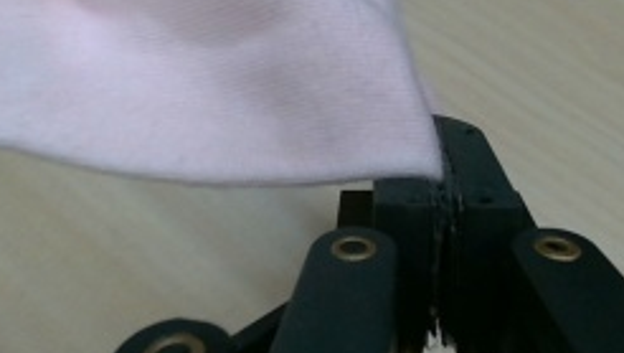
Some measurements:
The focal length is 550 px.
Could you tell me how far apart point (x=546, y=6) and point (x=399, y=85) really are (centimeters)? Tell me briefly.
Roughly 26 cm.
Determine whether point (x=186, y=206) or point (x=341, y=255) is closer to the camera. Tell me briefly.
The nearer one is point (x=341, y=255).
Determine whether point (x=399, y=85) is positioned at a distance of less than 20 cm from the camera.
Yep
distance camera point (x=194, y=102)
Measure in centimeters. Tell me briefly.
The depth is 9 cm.
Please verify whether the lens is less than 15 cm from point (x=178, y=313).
Nope
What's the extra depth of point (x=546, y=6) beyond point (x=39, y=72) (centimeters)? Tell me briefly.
It's 20 cm farther away.
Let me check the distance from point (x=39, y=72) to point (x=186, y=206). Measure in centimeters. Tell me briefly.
I get 12 cm.
